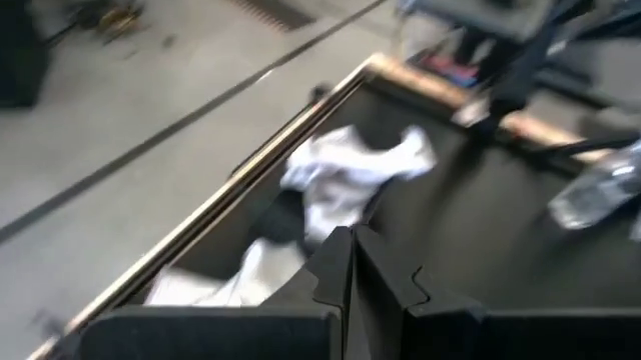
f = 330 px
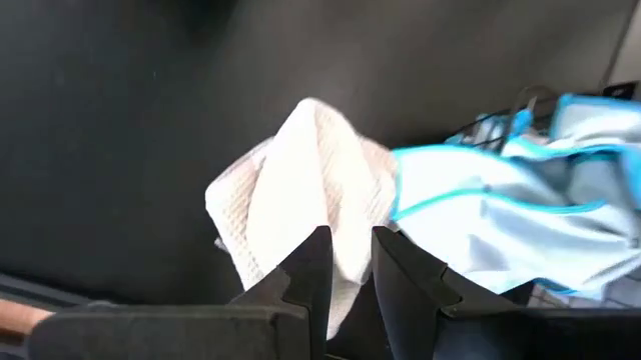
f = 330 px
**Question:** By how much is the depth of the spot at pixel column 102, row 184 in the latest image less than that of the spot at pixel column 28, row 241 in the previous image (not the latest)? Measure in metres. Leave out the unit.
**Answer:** 1.095

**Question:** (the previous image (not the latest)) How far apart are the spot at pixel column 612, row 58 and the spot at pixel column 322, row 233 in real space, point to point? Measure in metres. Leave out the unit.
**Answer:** 1.208

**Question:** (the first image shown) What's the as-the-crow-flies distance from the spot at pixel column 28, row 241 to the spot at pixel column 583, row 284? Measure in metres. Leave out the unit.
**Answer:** 1.948

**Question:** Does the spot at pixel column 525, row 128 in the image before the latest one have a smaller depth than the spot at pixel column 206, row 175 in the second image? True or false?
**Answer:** false

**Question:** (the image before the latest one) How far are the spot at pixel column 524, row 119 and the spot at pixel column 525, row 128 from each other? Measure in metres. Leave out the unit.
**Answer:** 0.042

